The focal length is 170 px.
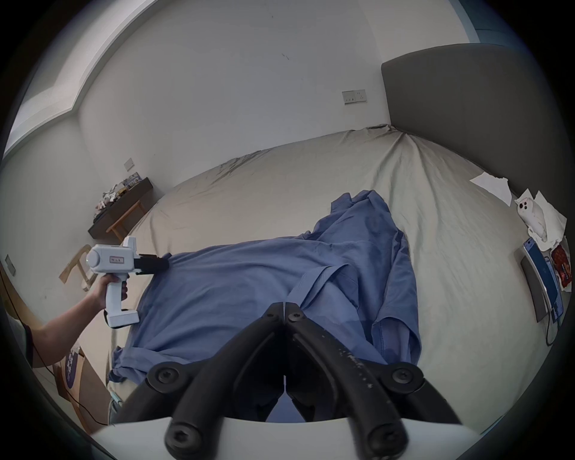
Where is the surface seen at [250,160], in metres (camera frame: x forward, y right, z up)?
(1.049, -0.248, 0.461)

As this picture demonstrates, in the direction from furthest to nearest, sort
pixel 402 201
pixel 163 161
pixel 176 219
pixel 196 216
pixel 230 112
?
1. pixel 163 161
2. pixel 230 112
3. pixel 176 219
4. pixel 196 216
5. pixel 402 201

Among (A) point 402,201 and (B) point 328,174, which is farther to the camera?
(B) point 328,174

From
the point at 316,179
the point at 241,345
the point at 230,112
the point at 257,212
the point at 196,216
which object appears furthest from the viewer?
the point at 230,112

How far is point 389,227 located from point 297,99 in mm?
1150

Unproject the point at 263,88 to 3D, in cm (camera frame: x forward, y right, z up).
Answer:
(90.5, -16.4, 98.4)

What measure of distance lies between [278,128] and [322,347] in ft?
4.293

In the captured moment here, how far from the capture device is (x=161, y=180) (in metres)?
1.356

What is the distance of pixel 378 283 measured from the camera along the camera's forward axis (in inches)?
7.45

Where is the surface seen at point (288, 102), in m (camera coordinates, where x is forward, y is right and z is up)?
(0.971, 0.006, 0.893)

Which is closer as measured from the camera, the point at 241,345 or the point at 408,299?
the point at 241,345

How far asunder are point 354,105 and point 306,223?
1.130 metres

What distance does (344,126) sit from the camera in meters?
1.056

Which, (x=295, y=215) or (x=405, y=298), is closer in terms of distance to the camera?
(x=405, y=298)

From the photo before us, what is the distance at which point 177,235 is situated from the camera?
548 mm

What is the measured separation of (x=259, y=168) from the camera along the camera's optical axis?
829 millimetres

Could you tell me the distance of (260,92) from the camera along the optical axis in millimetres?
921

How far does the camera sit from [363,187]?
1.419 feet

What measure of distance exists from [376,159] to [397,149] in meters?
0.163

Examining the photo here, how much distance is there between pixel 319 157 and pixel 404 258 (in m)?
0.639

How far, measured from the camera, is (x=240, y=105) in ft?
3.229

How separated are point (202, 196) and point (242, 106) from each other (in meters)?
0.750

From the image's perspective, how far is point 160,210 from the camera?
3.023 feet
